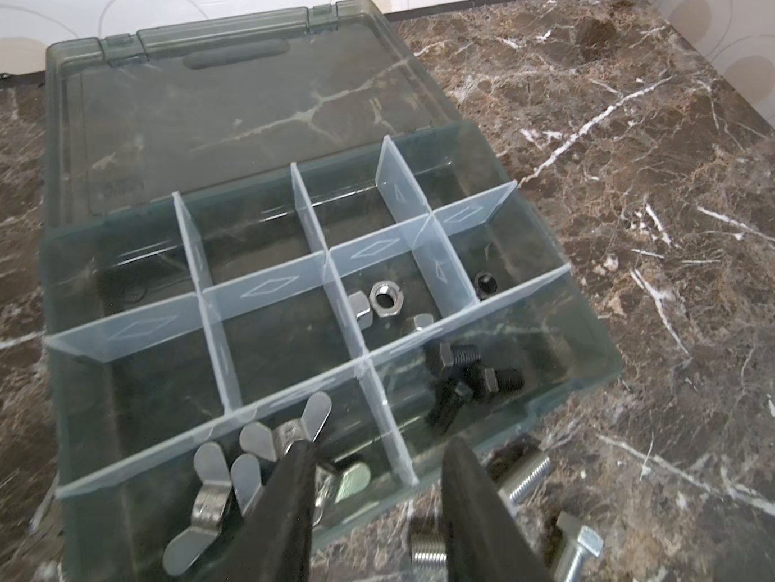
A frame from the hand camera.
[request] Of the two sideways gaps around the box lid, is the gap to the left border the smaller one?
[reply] yes
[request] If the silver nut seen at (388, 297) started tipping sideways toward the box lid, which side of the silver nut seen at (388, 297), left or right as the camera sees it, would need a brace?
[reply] left
